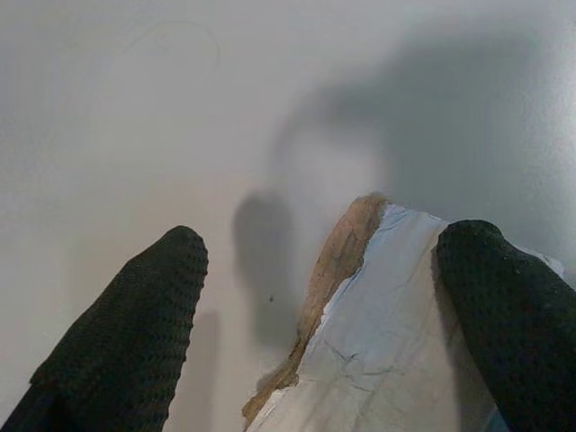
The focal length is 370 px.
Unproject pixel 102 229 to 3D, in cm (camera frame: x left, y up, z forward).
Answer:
(8.1, -0.6, 16.0)

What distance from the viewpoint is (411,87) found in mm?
117

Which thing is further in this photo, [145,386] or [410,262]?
[410,262]

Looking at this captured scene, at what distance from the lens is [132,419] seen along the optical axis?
0.202 feet

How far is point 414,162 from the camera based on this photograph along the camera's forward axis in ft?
0.38

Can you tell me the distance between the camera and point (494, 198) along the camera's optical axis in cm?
10.9

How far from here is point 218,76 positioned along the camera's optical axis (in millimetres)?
148

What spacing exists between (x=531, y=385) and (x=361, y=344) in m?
0.04

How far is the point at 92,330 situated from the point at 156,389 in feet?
0.05

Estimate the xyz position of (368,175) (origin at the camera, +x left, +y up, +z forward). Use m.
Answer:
(-0.027, 0.013, 0.124)

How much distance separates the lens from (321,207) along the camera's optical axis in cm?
13.2

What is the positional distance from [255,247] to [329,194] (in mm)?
32

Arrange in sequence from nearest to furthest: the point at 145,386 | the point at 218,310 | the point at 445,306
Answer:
the point at 145,386, the point at 445,306, the point at 218,310

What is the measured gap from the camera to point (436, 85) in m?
0.12

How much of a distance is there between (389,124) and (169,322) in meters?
0.09

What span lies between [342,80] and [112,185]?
0.352 feet

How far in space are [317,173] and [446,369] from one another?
0.07 m

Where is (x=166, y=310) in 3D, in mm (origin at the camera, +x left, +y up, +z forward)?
(23, -18, 71)

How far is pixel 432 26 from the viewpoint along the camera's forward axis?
11.7cm

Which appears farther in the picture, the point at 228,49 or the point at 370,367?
the point at 228,49

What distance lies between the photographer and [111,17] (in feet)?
0.59

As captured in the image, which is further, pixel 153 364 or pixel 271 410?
pixel 271 410

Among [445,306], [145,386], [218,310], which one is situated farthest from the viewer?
[218,310]
